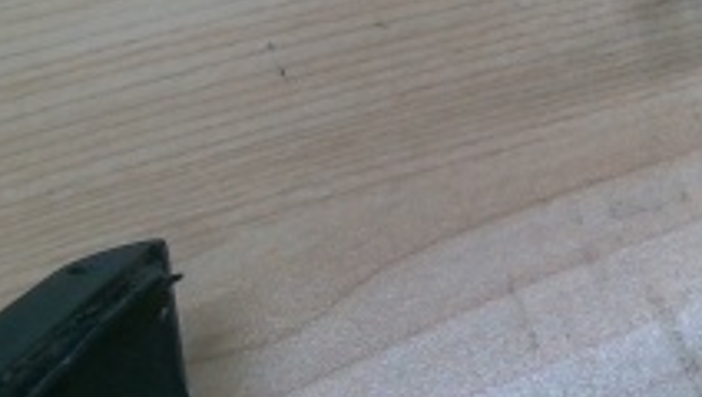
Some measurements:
What's the camera's distance to the point at (425, 47) (cm)?
The point at (425, 47) sits about 12.7 cm away.
Guess how far the point at (634, 124) is from the lens. Give it in cm.
Depth: 11.4 cm.
how far away is the point at (289, 229) from the camera in this shot
Give it in cm.
11.4 cm or so.
Find the real distance, not the image one, between the point at (342, 339) and the point at (289, 229). Give it in cm.
Around 2.0 cm.
Which is nearer to us in this shot, the point at (342, 339) or the point at (561, 14)?
That's the point at (342, 339).
I'm wondering how far the point at (425, 47) is from the point at (574, 87). Give it in cm.
My estimate is 2.7 cm.
Please verify whether the lens is less than 9.4 cm from the point at (574, 87). Write 1 for yes and 0 for no.
0
